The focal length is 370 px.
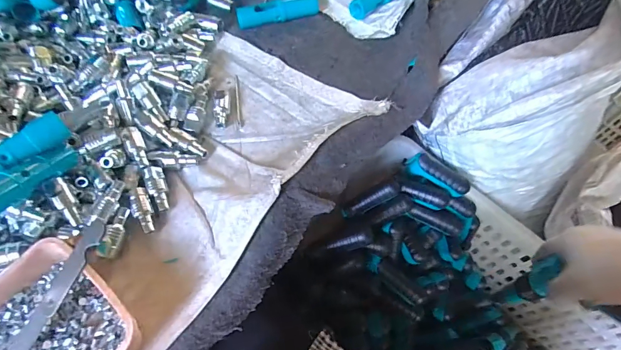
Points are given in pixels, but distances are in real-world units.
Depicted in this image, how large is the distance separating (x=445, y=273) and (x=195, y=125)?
0.56 meters

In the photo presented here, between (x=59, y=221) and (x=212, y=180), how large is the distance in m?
0.16

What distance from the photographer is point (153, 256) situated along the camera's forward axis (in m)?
0.38

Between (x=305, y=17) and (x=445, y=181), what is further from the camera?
(x=445, y=181)

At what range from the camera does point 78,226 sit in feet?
1.21

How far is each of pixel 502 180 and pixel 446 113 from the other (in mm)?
256

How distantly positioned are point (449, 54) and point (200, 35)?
38.5 centimetres

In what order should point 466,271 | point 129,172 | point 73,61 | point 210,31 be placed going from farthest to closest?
1. point 466,271
2. point 210,31
3. point 73,61
4. point 129,172

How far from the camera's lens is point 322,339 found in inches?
18.27

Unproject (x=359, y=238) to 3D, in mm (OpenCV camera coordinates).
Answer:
(80, 104, 610)

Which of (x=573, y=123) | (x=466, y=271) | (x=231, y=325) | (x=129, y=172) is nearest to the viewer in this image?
(x=231, y=325)

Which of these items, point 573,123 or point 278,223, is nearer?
point 278,223

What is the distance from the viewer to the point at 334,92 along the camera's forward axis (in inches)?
19.58

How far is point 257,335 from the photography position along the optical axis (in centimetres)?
47.7

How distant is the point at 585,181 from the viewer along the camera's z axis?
0.73m

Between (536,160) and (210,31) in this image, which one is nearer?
(210,31)

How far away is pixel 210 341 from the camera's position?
35.7 centimetres

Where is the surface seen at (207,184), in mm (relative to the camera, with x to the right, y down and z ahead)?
(-116, 10, 417)

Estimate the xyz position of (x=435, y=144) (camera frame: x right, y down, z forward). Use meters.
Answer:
(0.243, -0.059, 0.726)

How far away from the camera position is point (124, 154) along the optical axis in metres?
0.41

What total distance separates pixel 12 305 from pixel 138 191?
0.482 ft

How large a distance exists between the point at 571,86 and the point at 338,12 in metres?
0.34

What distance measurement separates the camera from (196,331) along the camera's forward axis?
34.7 centimetres
